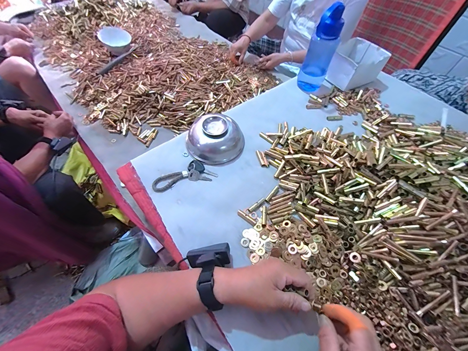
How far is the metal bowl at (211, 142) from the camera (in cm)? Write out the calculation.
Endpoints: (186, 139), (244, 139)
Physical span ≈ 14.0 cm
Apparent span = 244 - 186 = 58 px
Focal length ≈ 210 px
Depth = focal length * physical span / apparent span = 210 * 14.0 / 58 = 50.7 cm
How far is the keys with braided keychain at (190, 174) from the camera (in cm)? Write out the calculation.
Endpoints: (152, 189), (217, 174)
Physical span ≈ 14.7 cm
Apparent span = sqrt((217 - 152)^2 + (189 - 174)^2) = 67 px
Depth = focal length * physical span / apparent span = 210 * 14.7 / 67 = 46.1 cm
